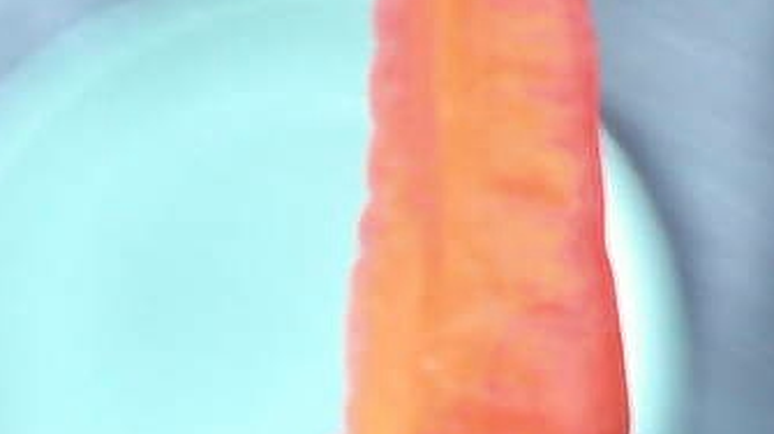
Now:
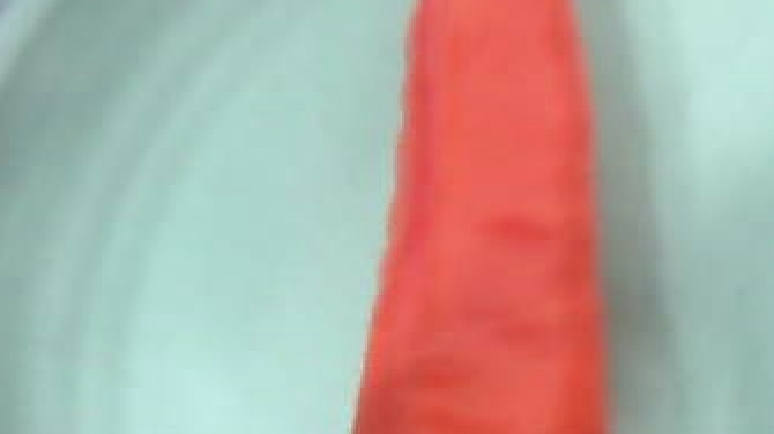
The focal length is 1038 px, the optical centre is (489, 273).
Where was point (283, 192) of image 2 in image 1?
[119, 285]
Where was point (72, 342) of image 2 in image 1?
out of view
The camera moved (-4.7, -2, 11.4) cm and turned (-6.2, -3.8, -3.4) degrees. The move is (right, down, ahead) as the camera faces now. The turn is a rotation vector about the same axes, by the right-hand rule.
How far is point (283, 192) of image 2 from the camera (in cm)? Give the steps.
In image 1: (119, 285)
Lens distortion: small
Corrected for the turn = (119, 285) rotated by (6.2, 3.8, 3.4) degrees = (196, 154)
Disparity in x = 196 - 283 = -87 px
Pixels from centre = 196 - 489 = -293 px
Depth = (focal length * move right - pixels from centre * move ahead) / disparity = (1038 * (-4.7) - (-293) * 11.4) / (-87) = (-4878.6 - (-3340.2)) / (-87) = -1538.4 / (-87) = 17.7 cm
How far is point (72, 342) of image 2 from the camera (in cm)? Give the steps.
In image 1: out of view, so can't triangulate
Estimated depth ≈ 18.4 cm
